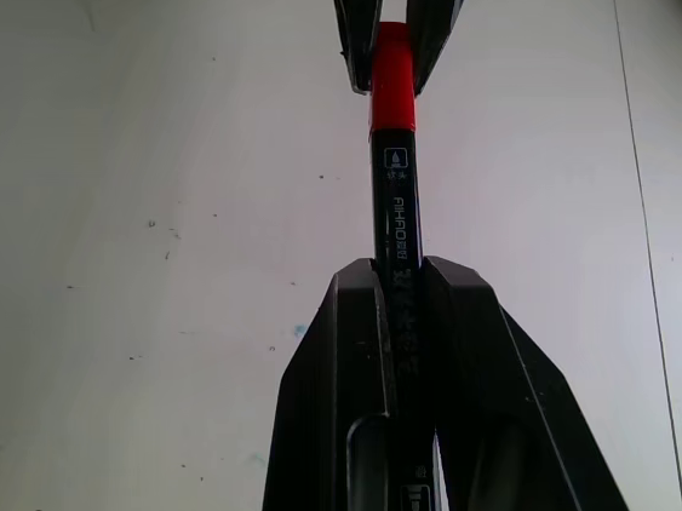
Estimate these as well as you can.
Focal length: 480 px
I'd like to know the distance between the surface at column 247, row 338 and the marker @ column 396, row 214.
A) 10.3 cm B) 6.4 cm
A) 10.3 cm
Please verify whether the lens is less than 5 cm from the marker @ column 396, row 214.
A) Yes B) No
B) No
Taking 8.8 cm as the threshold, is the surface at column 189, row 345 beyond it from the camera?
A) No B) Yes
B) Yes
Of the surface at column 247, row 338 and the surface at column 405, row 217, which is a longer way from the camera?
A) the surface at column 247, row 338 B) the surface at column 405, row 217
A) the surface at column 247, row 338
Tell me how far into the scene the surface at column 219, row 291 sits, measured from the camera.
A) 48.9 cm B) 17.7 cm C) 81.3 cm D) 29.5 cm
B) 17.7 cm
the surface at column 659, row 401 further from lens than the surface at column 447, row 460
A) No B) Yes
B) Yes
